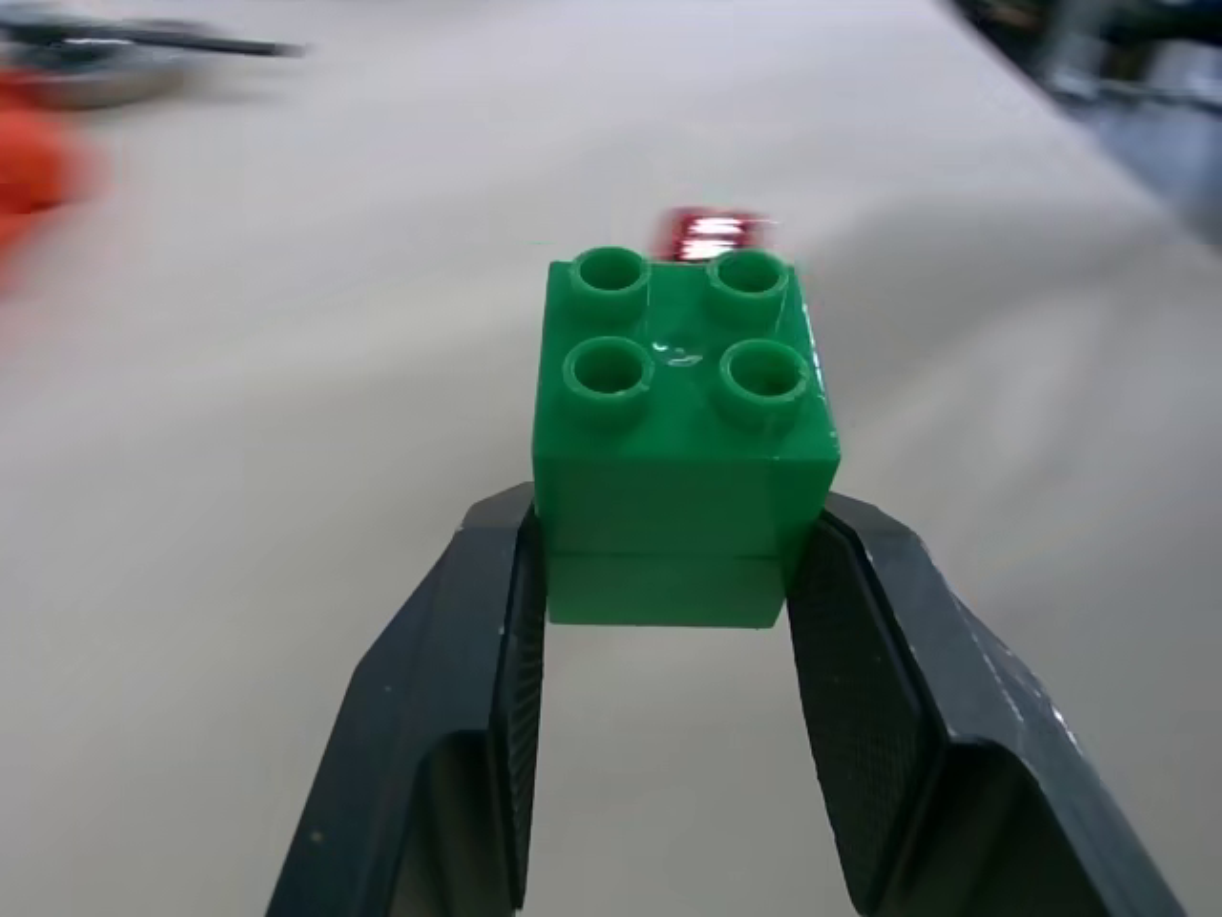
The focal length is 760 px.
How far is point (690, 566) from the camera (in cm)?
9.4
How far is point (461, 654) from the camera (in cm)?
6.5
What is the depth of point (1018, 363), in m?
0.241
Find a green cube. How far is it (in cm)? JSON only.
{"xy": [690, 447], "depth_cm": 8.0}
